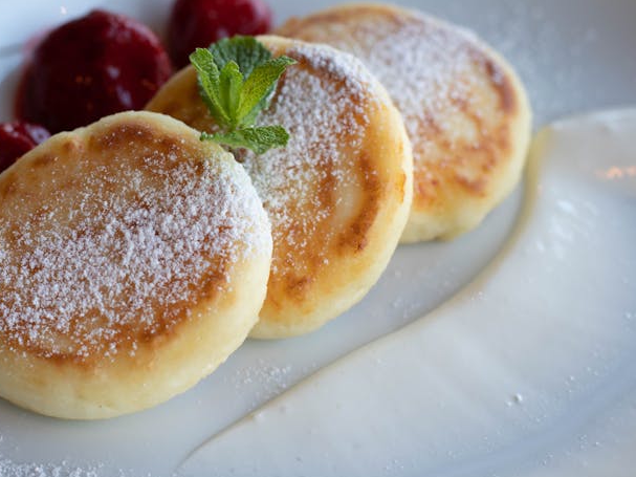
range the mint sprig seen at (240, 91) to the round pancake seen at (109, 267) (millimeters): 49
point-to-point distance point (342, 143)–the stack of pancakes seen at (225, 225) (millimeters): 37
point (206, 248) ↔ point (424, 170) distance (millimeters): 67
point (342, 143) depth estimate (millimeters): 366
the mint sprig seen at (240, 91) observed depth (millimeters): 363
